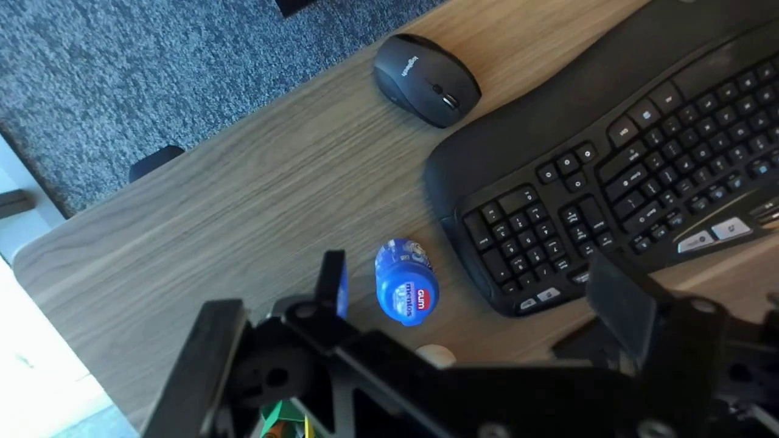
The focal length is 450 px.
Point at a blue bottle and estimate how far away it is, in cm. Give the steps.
Pixel: (406, 281)
Opposite edges: (376, 284), (436, 280)
Size in the image = sqrt((436 - 376)^2 + (284 - 280)^2) = 60 px
Real size: about 5.3 cm
Distance = focal length * real size / size in the image = 450 * 5.3 / 60 = 39.8 cm
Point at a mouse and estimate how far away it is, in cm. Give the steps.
Pixel: (426, 79)
Opposite edges: (378, 49), (471, 109)
Size in the image = sqrt((471 - 378)^2 + (109 - 49)^2) = 111 px
Real size: about 10.5 cm
Distance = focal length * real size / size in the image = 450 * 10.5 / 111 = 42.6 cm
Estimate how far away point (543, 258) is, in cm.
44.4
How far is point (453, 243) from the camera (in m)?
0.460
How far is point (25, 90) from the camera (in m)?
1.128
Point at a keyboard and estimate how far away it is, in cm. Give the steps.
Pixel: (621, 163)
Opposite edges: (587, 50), (660, 268)
Size in the image = sqrt((660 - 587)^2 + (268 - 50)^2) = 230 px
Real size: about 22.8 cm
Distance = focal length * real size / size in the image = 450 * 22.8 / 230 = 44.6 cm
